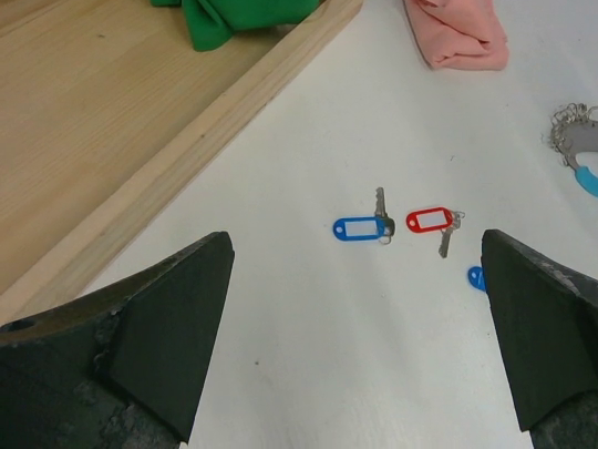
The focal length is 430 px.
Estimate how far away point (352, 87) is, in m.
0.478
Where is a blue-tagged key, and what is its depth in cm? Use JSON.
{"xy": [362, 227], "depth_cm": 40.0}
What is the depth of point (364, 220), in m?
0.404
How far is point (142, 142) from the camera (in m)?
0.374
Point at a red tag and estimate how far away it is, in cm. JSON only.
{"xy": [436, 218], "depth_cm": 42.4}
